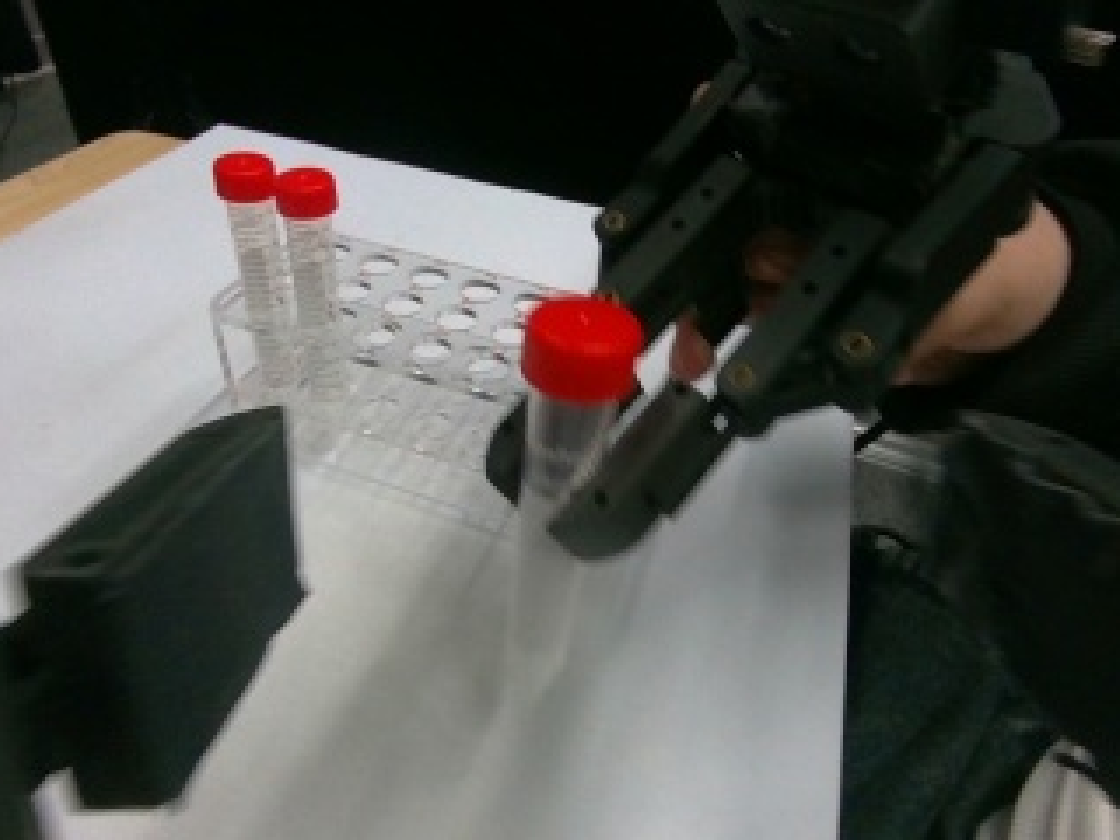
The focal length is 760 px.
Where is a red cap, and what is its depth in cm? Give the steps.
Location: (586, 341)
Endpoints: (523, 350), (638, 350)
Apparent size = 638 - 523 = 115 px
Physical size ≈ 2.0 cm
Depth = focal length * physical size / apparent size = 760 * 2.0 / 115 = 13.2 cm
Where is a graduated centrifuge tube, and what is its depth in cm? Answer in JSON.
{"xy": [302, 183], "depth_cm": 25.9}
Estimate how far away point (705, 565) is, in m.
0.310
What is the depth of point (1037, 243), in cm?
19.6
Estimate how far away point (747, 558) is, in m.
0.313
